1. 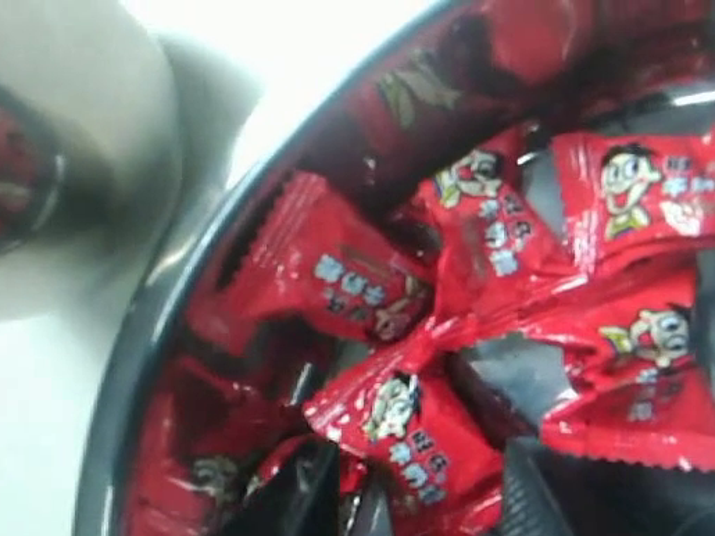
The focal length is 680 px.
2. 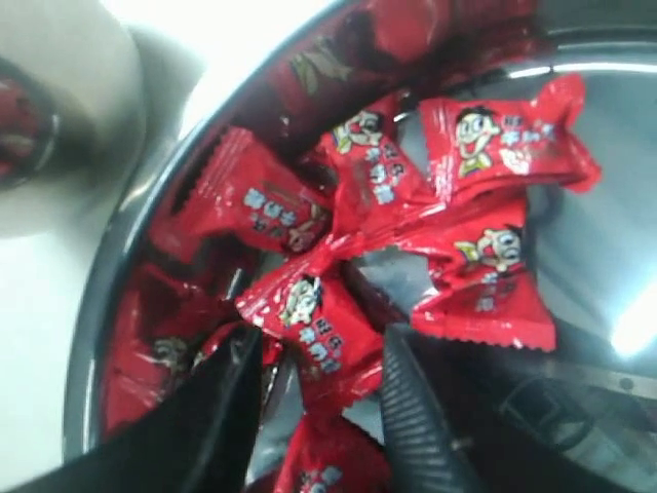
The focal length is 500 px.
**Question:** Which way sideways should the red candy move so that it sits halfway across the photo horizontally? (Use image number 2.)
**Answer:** left

